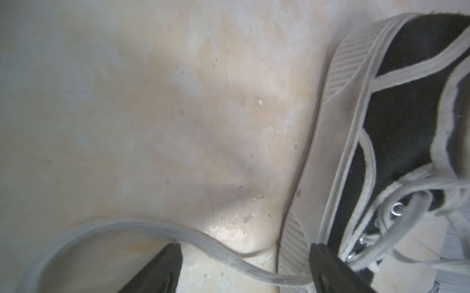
Input: To hold on to the white strip at (421, 69) with a single half-width crop, which side should I cut away, left or right?
A: right
B: left
Output: B
Input: After mirroring the image top-to-bottom, on which side of the gripper, left or right, would the white strip at (421, 69) sit?
A: right
B: left
Output: A
Input: If the camera image were accidentally flipped horizontally once, which side of the gripper would the shoe at (381, 179) be on, left or right?
A: right
B: left
Output: B
